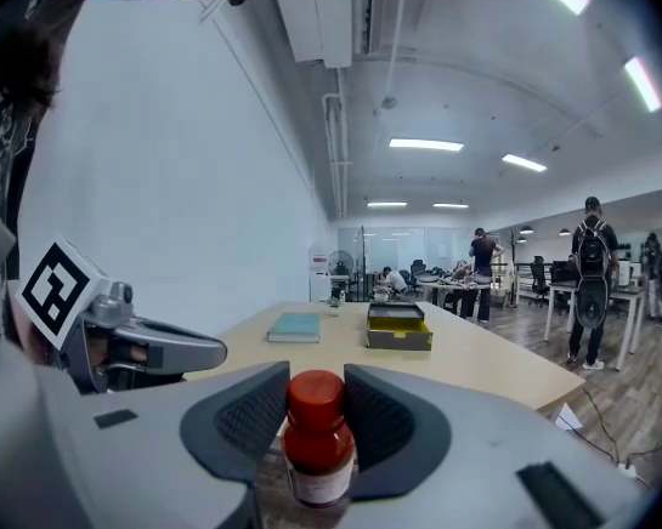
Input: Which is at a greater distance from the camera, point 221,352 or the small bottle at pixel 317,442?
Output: point 221,352
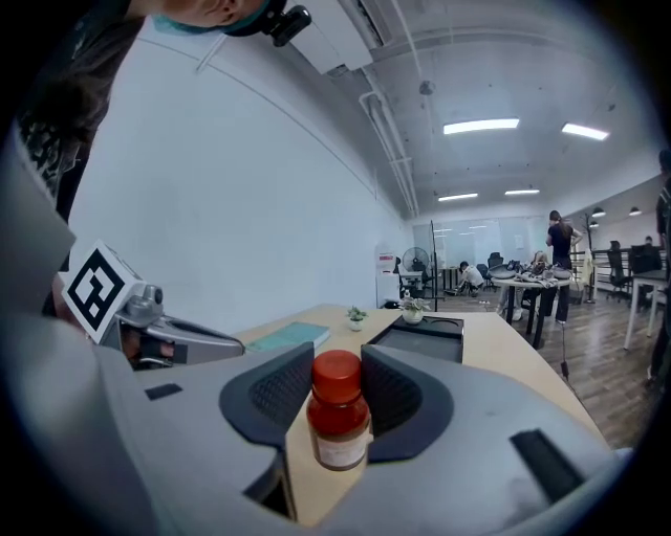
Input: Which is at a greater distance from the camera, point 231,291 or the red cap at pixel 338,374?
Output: point 231,291
